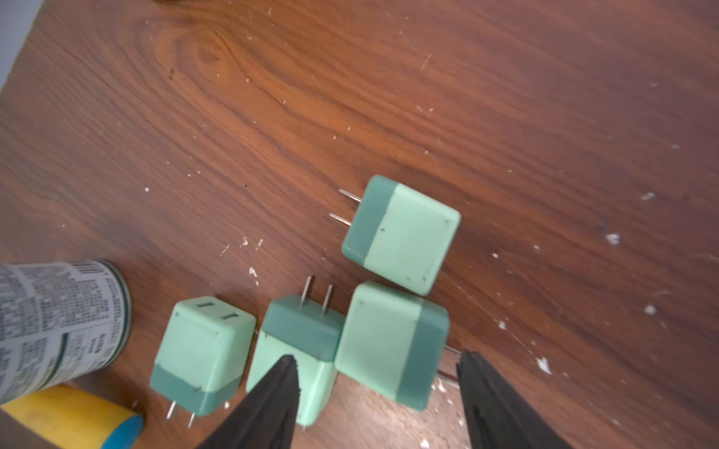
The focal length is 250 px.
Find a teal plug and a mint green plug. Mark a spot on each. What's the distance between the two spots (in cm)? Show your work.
Teal plug: at (200, 359), depth ≈ 13.5 cm
Mint green plug: at (395, 331), depth ≈ 11.9 cm
Offset in the image plane ≈ 10.5 cm
Depth offset = 13.5 − 11.9 = 1.6 cm
Distance = √(offset in the image plane² + depth offset²) = √(10.5² + 1.6²) = 10.6 cm
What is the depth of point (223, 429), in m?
0.063
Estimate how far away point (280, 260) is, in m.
0.164
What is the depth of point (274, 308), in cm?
13.3
